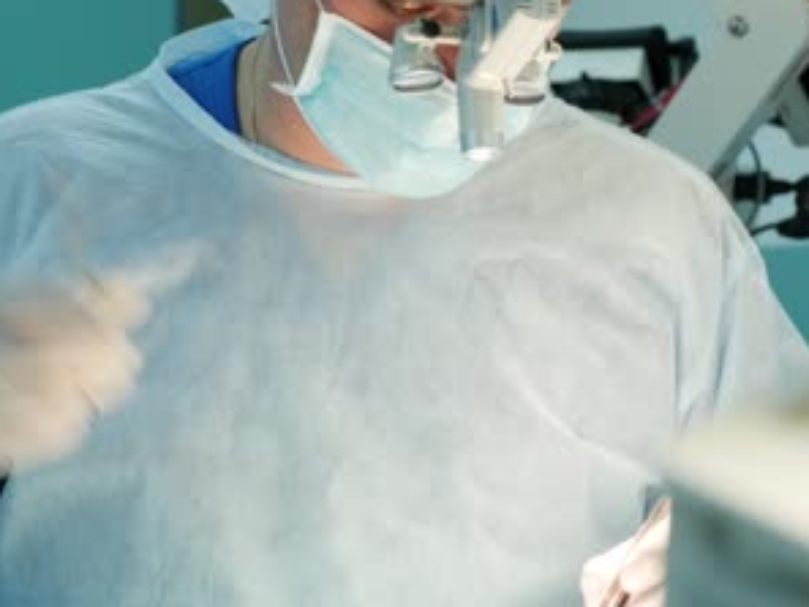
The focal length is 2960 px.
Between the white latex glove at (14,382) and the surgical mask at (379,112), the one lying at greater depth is the surgical mask.
